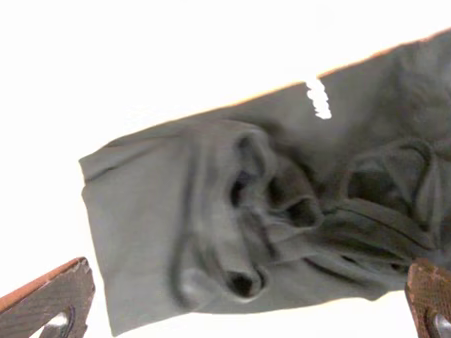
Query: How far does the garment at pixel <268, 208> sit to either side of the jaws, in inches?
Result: right: 0.5 inches
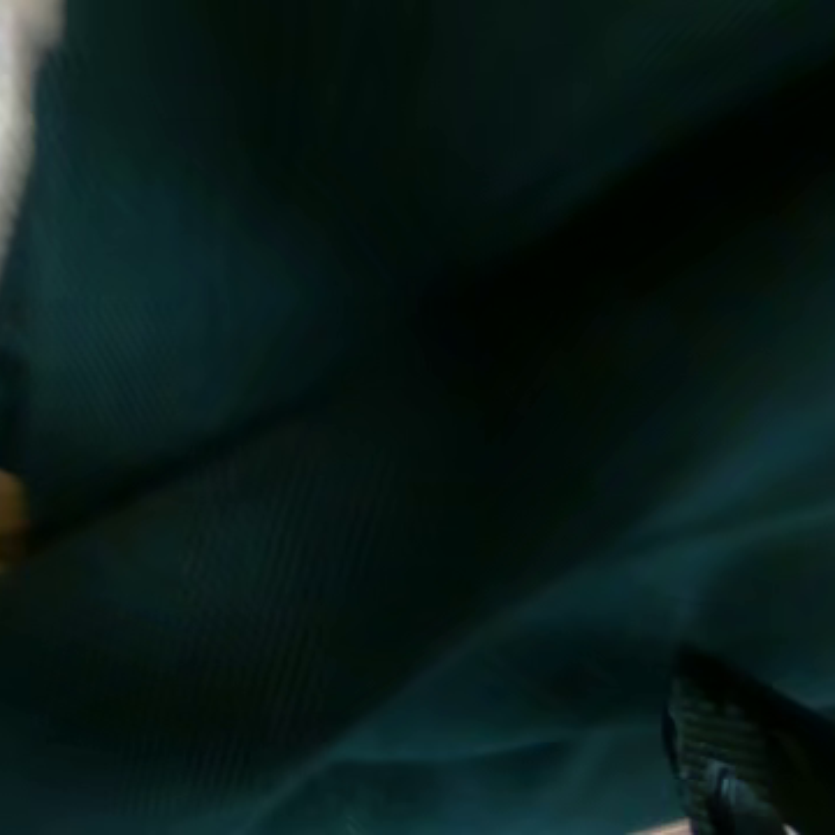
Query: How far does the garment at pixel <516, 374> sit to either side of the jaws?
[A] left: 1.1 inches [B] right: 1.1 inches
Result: [B] right: 1.1 inches
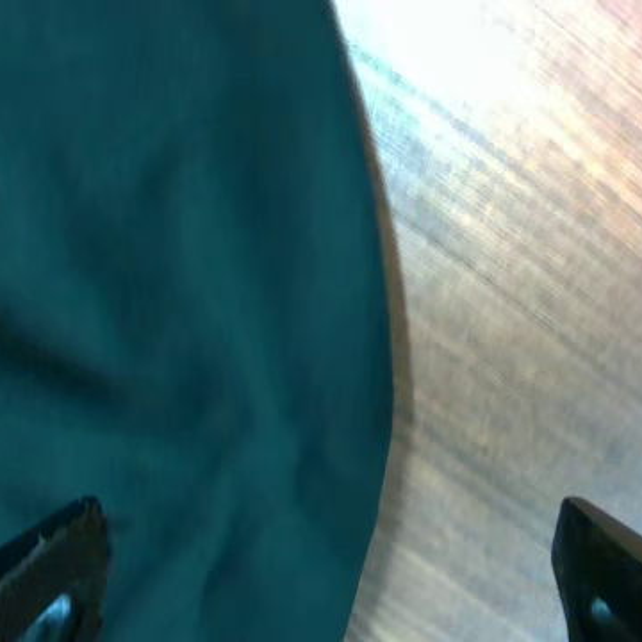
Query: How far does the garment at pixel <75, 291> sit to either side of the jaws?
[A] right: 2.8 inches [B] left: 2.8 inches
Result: [B] left: 2.8 inches
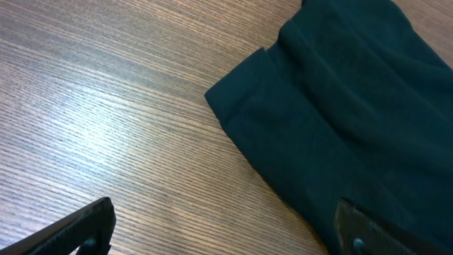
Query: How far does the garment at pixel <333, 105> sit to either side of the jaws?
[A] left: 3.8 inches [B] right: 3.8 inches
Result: [B] right: 3.8 inches
